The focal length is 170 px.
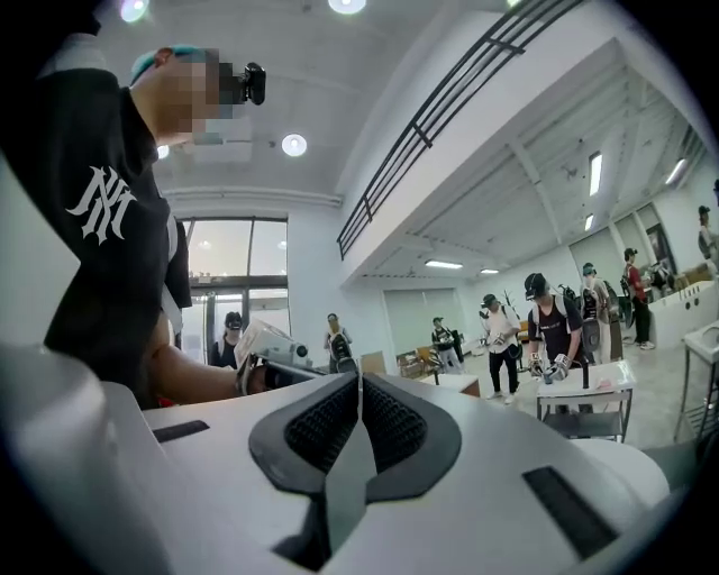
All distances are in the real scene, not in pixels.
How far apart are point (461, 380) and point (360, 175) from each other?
409.7 cm

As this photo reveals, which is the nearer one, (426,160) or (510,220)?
(426,160)

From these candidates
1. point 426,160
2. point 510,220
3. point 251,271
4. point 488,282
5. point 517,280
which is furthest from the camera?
point 488,282

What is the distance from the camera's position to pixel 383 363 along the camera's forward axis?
3868 mm

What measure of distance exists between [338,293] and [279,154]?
3.656 m

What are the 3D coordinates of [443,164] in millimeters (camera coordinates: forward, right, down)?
(1310, 778, -1202)

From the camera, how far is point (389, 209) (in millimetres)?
2134

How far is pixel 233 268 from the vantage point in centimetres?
329.4

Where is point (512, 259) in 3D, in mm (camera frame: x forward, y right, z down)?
(4531, 5050, -1022)

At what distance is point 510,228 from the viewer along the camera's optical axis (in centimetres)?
271.0

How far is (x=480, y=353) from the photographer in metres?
4.748

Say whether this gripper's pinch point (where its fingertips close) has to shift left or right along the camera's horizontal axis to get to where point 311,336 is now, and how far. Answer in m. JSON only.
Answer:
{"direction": "left", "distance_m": 1.042}

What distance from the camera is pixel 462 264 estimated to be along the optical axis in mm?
3672

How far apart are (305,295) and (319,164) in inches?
129.25

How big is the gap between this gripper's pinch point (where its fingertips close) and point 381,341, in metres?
4.185

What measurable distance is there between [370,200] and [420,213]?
1383mm

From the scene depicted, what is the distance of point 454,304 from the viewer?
18.691ft

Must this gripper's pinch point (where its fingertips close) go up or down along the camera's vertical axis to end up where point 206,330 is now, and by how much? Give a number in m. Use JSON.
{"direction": "down", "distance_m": 0.777}

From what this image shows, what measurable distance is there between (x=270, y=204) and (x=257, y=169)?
0.996 metres

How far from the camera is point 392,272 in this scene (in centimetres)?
439.6

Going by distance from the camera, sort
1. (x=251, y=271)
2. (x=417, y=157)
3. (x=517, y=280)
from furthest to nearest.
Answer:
1. (x=517, y=280)
2. (x=251, y=271)
3. (x=417, y=157)

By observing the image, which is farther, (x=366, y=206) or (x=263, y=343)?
(x=366, y=206)

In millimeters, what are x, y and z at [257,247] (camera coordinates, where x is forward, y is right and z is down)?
(3685, -2507, -1040)

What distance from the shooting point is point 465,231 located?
9.098ft

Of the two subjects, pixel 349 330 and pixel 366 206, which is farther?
pixel 349 330

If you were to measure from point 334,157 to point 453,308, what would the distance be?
591.1 centimetres

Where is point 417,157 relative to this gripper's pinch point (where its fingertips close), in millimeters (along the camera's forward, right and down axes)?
(1651, 706, -1718)
